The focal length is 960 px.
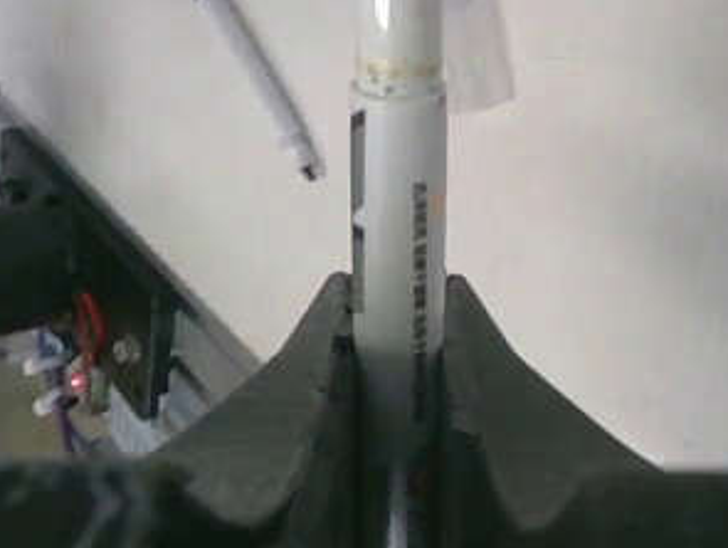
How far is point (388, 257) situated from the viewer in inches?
3.99

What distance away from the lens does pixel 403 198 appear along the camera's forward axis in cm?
9.8

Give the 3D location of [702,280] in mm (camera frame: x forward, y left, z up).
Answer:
(198, -70, -1)

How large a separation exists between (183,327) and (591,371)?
221mm

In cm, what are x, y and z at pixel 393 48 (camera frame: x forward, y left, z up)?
(9.1, -0.3, 2.2)

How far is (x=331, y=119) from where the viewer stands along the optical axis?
293 millimetres

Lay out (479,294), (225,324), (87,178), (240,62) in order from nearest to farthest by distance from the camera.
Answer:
(479,294) → (240,62) → (225,324) → (87,178)

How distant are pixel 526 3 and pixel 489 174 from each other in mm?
44

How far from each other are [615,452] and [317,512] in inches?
1.07

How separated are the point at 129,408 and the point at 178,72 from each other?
174 mm

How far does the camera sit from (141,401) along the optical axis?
436 mm

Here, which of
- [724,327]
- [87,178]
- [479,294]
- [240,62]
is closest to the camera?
[724,327]

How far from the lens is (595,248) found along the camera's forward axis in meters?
0.22

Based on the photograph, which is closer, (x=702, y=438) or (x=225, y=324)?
(x=702, y=438)

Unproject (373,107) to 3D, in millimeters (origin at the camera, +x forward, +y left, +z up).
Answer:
(95, -1, 17)

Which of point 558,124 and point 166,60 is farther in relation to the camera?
point 166,60

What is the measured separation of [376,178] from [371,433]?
31mm

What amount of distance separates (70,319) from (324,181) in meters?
0.22

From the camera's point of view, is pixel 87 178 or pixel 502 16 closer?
pixel 502 16

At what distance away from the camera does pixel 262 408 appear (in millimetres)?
94

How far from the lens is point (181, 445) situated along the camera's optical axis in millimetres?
86

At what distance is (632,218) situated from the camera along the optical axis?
0.21 meters

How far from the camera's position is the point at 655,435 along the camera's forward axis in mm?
215
